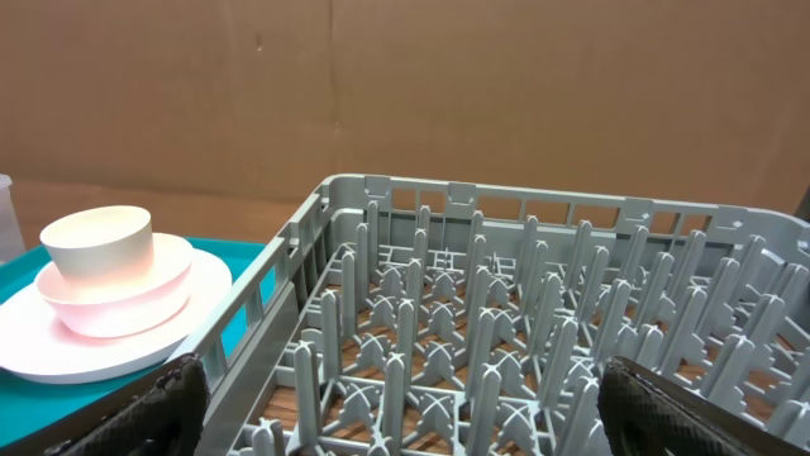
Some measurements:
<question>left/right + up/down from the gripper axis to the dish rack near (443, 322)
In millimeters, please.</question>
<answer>right by 36 mm, down by 157 mm</answer>
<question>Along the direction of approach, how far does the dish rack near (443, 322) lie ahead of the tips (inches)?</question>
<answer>approximately 8.8 in</answer>
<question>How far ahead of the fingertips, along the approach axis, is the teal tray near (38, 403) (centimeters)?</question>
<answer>approximately 13.9 cm</answer>
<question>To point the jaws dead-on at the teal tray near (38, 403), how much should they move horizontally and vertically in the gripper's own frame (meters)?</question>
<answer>left by 0.260 m, down by 0.165 m</answer>
